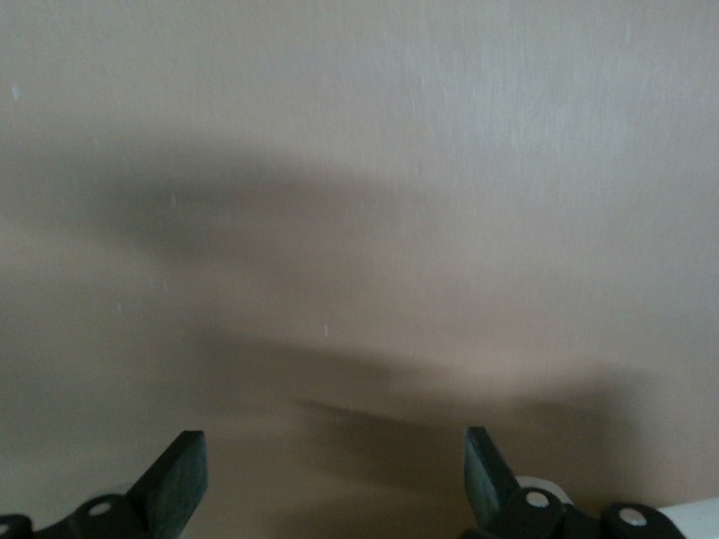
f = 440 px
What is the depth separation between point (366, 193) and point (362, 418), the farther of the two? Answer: 2.9 cm
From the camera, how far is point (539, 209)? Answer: 17.1 cm
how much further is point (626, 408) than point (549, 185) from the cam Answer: 2.9 cm
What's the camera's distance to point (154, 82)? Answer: 15.5 cm
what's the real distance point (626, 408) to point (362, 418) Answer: 12.1 cm
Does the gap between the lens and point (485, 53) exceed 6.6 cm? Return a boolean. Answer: true
